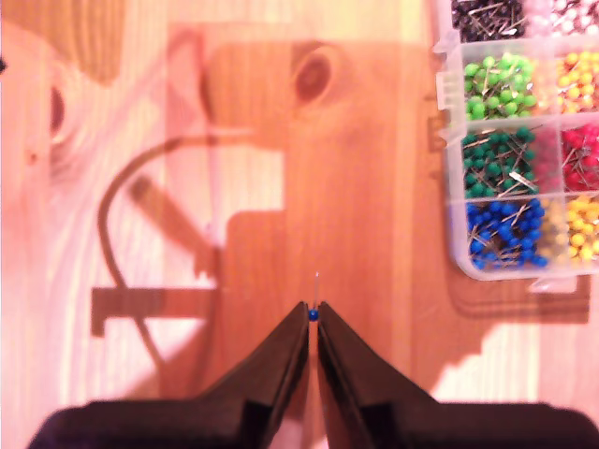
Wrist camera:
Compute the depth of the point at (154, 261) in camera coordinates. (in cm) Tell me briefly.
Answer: In this image, the depth of the point at (154, 261) is roughly 15.9 centimeters.
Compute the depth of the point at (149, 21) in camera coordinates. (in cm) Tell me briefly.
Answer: In this image, the depth of the point at (149, 21) is roughly 15.9 centimeters.
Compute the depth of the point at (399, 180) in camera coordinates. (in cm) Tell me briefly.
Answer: In this image, the depth of the point at (399, 180) is roughly 15.5 centimeters.
